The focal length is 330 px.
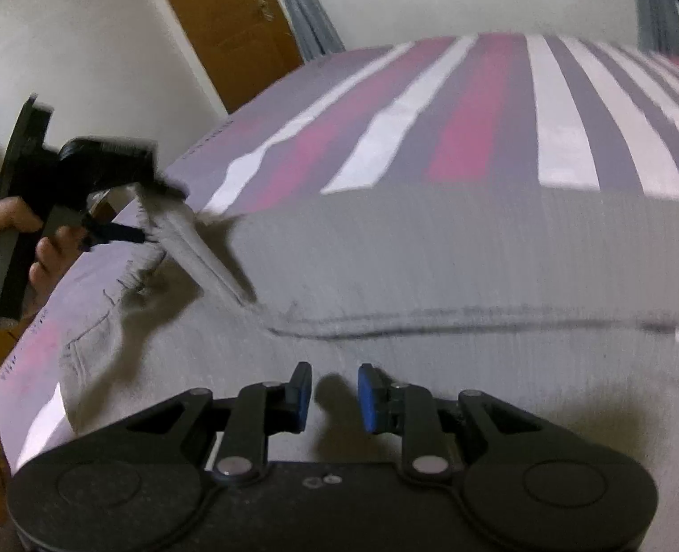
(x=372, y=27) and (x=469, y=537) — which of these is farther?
(x=372, y=27)

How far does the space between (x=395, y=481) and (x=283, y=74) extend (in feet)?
7.358

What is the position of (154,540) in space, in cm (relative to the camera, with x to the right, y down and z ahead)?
(-2.7, 3.9, 3.1)

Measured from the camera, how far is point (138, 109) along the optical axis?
170.0 cm

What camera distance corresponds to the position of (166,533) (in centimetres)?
3.3

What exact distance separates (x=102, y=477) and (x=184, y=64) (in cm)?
269.4

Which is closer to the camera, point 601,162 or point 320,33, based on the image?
point 601,162

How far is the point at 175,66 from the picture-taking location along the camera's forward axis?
1.826 m

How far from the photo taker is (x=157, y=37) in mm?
1614

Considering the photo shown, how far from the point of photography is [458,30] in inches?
48.04

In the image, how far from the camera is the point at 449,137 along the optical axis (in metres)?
0.399

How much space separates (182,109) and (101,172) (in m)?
2.351

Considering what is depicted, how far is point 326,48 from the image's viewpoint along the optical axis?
4.871 feet

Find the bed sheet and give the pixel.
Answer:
(561, 137)

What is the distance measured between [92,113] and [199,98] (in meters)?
0.873

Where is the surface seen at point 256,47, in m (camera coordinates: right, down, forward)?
(-0.520, -1.481, 1.700)

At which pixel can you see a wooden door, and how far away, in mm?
(235, 43), 1713 mm

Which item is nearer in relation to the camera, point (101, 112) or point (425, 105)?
point (425, 105)

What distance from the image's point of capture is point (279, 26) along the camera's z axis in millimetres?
1535
